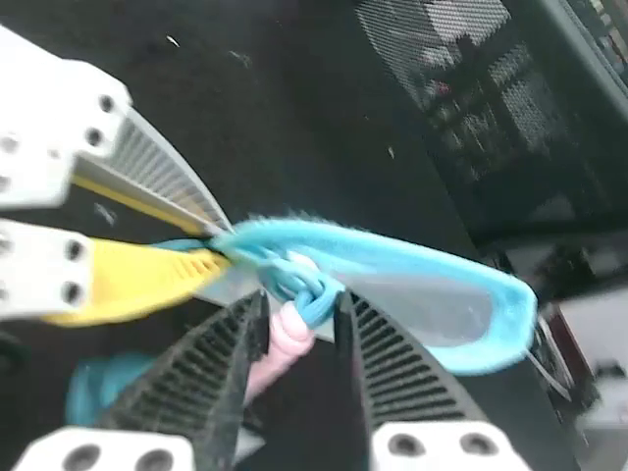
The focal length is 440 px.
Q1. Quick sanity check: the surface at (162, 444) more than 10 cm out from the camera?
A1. Nope.

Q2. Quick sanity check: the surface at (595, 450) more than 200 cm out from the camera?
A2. Nope.

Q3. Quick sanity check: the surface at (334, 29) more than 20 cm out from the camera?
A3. Yep.

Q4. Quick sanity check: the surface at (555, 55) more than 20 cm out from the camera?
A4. Yep.

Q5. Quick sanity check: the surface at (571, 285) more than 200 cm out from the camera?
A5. Nope.

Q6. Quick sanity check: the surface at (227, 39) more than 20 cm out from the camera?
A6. Yep.

